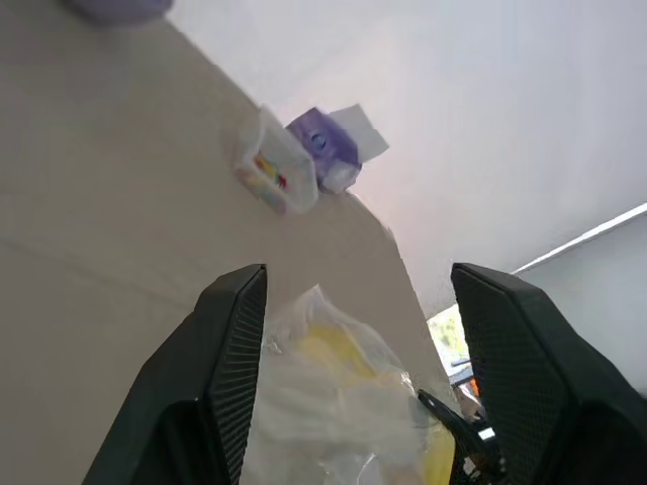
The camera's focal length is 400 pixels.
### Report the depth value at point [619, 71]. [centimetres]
86.7 cm.

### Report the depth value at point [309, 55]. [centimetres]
77.9 cm.

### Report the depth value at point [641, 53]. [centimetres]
84.5 cm.

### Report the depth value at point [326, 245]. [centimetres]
55.6 cm.

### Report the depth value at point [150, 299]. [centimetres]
25.8 cm.

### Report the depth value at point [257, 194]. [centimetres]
46.0 cm.

